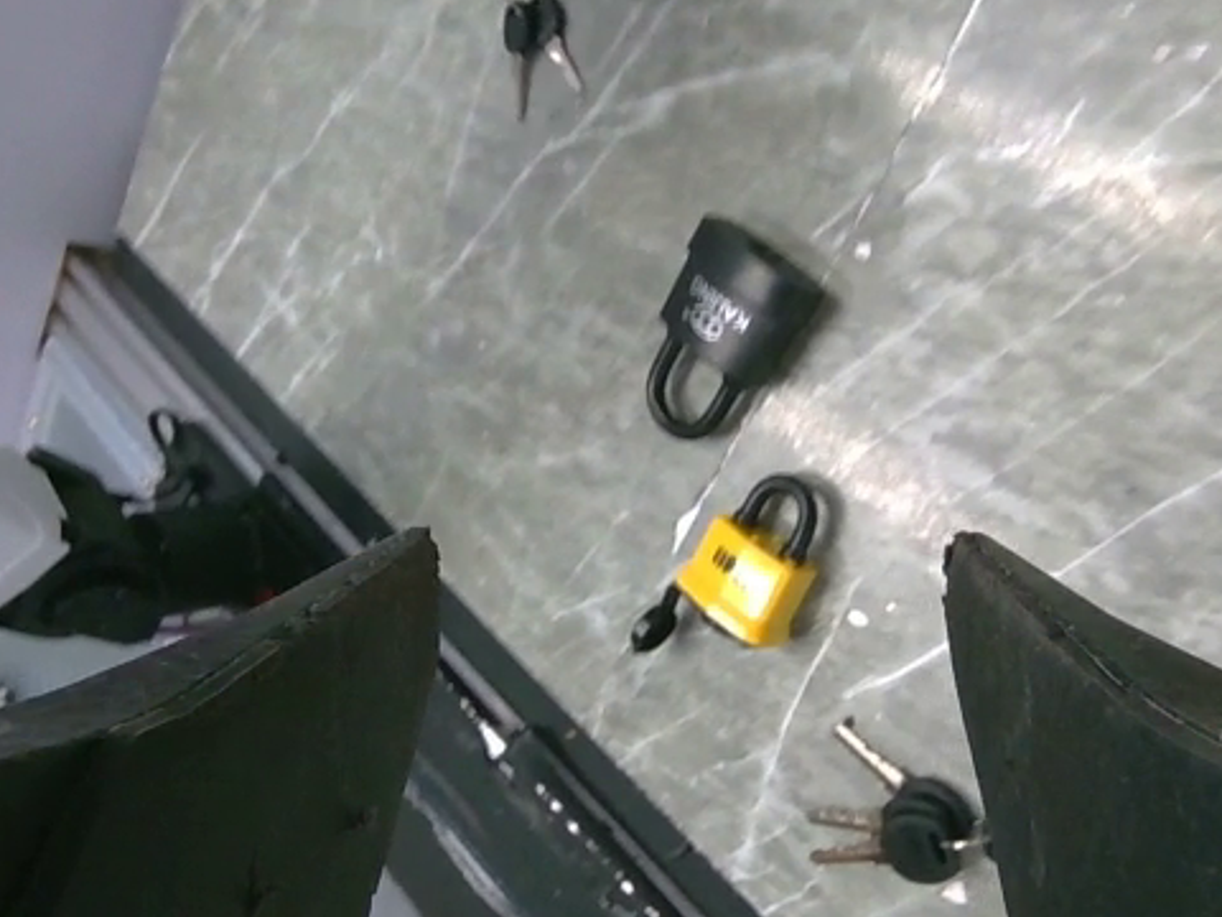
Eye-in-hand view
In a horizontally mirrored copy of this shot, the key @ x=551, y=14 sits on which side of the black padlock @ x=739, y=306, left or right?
right
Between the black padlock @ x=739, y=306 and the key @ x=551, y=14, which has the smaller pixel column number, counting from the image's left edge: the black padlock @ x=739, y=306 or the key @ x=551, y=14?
the key
